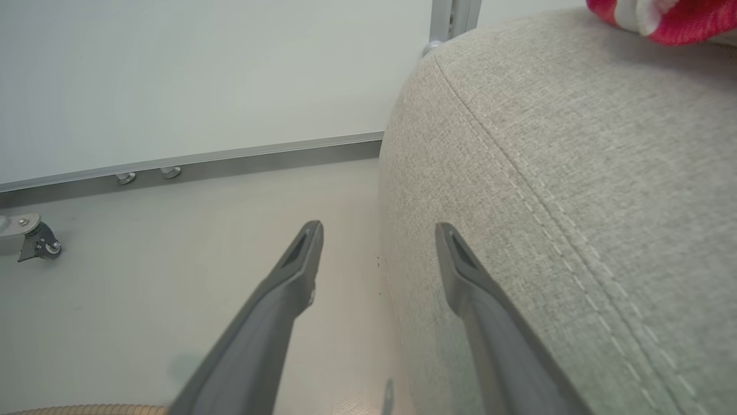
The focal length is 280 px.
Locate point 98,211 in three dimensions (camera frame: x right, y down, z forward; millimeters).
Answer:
(-537, 10, 542)

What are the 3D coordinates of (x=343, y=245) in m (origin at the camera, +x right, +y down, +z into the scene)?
(-0.040, 0.063, 0.458)

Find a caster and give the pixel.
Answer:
(37, 238)

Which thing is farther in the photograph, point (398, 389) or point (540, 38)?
point (398, 389)

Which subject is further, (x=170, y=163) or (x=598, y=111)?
(x=170, y=163)

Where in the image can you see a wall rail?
[230,153]

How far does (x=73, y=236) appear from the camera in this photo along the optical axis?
19.86 inches

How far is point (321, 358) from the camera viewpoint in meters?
0.352

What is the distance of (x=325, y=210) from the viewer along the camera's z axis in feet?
1.668

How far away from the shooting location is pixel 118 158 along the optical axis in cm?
50.0

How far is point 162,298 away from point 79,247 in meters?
0.231

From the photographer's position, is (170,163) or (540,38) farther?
(170,163)

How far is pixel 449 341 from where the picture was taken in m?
0.126

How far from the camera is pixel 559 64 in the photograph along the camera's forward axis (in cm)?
13.5

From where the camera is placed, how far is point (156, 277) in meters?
0.439

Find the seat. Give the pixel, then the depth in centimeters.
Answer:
(576,143), 10.6 centimeters

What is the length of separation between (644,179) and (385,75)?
1.427 feet

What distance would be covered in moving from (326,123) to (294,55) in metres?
0.124

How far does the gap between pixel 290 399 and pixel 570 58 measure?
1.313ft

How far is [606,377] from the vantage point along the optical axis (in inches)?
2.83
